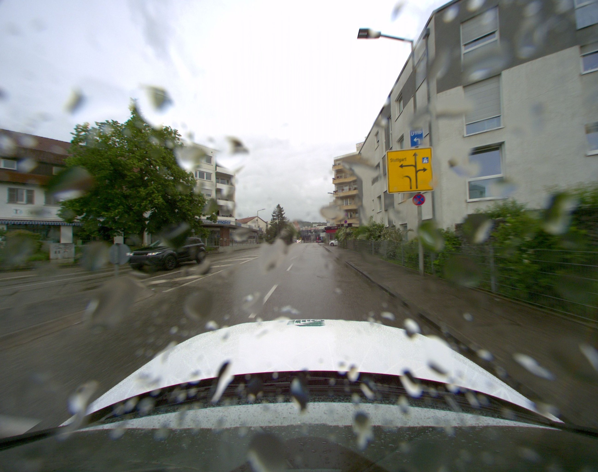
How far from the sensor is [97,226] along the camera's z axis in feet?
57.2

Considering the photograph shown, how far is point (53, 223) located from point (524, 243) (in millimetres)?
33637

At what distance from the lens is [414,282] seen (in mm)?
7141

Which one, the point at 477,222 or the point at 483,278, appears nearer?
the point at 483,278

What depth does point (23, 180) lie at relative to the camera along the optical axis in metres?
20.7

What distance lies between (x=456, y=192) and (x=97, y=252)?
2447 centimetres

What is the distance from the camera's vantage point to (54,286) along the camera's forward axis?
7247mm

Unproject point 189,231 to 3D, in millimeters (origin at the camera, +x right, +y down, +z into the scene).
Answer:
(-12853, -366, 25280)

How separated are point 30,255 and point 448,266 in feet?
80.2

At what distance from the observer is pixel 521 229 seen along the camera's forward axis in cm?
483

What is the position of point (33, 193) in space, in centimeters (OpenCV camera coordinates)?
(-2555, -384, 2119)

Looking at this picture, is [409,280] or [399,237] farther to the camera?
[399,237]

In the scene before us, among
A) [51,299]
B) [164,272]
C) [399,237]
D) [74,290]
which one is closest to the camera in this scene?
[51,299]

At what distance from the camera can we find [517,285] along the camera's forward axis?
447 centimetres

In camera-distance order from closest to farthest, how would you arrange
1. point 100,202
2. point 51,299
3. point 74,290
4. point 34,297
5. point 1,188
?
point 51,299 < point 34,297 < point 74,290 < point 100,202 < point 1,188

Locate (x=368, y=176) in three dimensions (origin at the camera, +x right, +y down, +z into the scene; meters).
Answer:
(2.31, -2.04, 7.97)

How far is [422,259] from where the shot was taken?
825 cm

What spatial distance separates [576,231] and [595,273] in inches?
27.2

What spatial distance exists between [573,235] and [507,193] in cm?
650

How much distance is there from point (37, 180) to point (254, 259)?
78.1 ft

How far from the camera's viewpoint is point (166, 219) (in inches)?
832

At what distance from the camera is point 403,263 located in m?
10.0

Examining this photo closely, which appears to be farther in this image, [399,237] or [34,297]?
[399,237]
